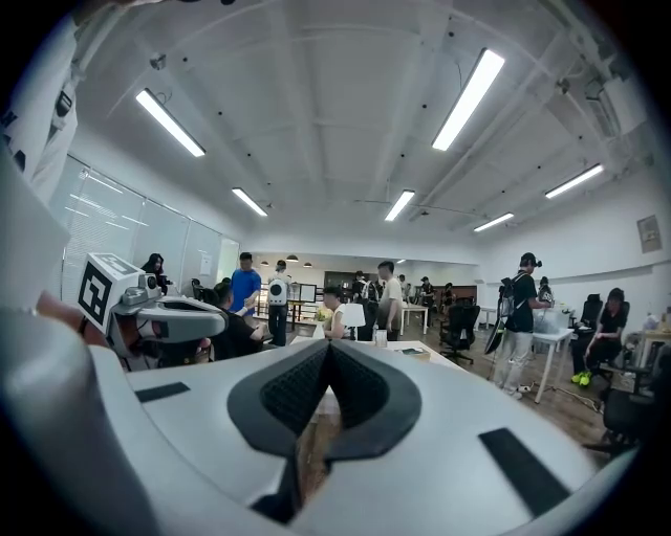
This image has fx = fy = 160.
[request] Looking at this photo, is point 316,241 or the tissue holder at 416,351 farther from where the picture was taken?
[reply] Point 316,241
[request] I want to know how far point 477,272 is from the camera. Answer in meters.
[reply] 4.50 metres
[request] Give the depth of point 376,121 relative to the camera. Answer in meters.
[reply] 1.94 metres
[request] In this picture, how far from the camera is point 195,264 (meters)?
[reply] 2.90 metres
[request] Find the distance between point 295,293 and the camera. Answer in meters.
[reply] 3.96 metres
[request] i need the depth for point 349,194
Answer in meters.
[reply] 3.96 metres
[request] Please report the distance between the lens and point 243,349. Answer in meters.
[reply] 1.22 metres
